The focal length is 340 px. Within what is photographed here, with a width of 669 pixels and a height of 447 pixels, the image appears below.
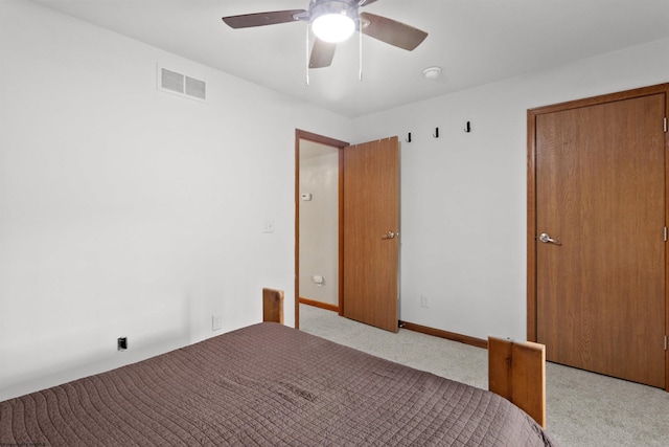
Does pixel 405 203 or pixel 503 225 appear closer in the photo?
pixel 503 225

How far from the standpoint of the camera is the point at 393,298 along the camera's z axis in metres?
3.63

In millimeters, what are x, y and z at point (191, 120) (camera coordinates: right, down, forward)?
(-1122, -806, 2670)

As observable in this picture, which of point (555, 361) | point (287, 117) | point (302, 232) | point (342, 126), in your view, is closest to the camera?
point (555, 361)

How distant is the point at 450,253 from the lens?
11.2 feet

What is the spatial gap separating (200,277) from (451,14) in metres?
2.54

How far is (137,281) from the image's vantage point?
2363 millimetres

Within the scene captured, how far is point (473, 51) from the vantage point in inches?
99.4

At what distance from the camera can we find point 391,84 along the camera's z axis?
10.3 ft

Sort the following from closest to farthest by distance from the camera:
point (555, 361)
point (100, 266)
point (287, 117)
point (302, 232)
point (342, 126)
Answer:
point (100, 266) → point (555, 361) → point (287, 117) → point (342, 126) → point (302, 232)

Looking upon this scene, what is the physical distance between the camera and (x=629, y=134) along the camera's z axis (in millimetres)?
2498

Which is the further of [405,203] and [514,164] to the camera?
[405,203]

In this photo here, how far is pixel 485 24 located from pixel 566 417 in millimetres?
2477

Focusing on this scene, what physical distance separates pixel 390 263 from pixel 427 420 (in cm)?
260

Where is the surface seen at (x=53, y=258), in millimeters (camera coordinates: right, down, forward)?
(-1665, 205, 2014)

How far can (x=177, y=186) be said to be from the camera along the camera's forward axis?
102 inches

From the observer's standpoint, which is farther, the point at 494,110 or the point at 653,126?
the point at 494,110

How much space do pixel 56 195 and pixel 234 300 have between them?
1.47 metres

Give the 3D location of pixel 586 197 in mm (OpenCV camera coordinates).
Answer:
(1981, -205, 2664)

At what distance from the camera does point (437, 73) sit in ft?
9.37

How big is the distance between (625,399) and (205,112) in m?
3.67

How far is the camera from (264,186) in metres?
3.20

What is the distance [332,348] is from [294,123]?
95.9 inches
